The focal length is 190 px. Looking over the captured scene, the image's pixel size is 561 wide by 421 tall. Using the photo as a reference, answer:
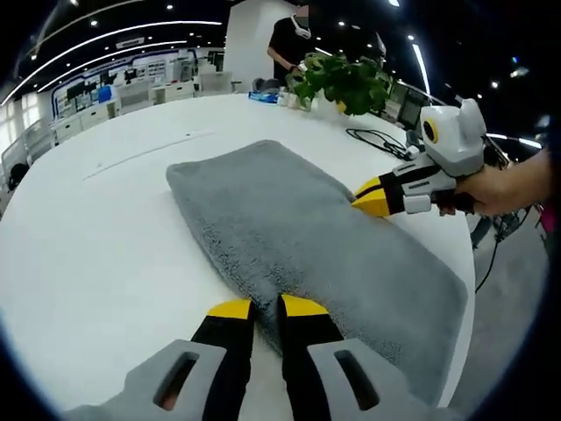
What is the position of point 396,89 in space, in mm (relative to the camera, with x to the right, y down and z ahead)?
(4009, -4110, 4074)

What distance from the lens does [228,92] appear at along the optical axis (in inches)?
88.06

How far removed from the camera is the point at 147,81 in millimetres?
1485

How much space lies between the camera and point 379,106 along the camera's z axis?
0.487 m

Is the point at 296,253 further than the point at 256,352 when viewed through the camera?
Yes

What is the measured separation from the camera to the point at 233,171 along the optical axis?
0.684ft

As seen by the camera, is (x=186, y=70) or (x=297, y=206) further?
(x=186, y=70)

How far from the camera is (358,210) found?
0.203m

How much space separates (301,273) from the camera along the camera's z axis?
0.130 meters

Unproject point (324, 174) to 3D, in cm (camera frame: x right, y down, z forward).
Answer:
(6.6, -5.1, 23.6)

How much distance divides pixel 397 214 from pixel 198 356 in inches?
11.28

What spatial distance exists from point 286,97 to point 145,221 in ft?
2.386

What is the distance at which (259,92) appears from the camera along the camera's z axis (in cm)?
72.9

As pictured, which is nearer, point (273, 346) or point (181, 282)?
point (273, 346)

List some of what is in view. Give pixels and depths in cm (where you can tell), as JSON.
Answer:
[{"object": "potted plant", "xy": [346, 83], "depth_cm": 47.0}, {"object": "black cable", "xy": [379, 140]}, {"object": "grey towel", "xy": [307, 237], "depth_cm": 15.7}]

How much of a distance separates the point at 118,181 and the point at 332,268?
0.301 metres

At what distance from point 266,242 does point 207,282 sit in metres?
0.057

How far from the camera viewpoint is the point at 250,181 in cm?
20.0
